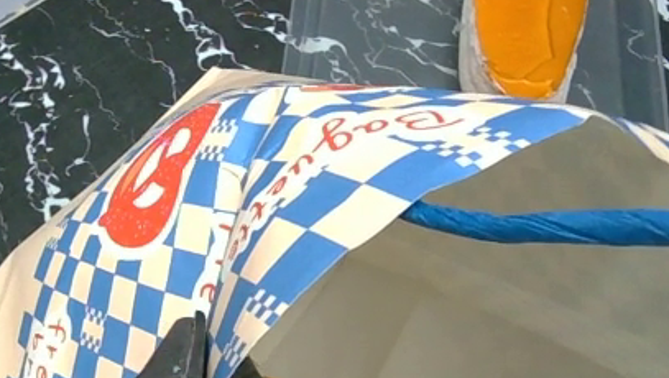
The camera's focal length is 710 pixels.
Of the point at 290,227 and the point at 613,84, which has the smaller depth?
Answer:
The point at 290,227.
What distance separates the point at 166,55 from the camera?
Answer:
Roughly 20.7 inches.
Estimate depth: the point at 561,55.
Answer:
Roughly 18.4 inches.
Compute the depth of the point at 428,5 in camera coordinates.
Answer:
Roughly 21.6 inches.
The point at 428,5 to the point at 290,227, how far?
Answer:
Roughly 18.0 inches.
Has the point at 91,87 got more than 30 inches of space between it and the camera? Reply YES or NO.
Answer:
NO.
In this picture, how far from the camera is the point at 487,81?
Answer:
Roughly 18.2 inches.
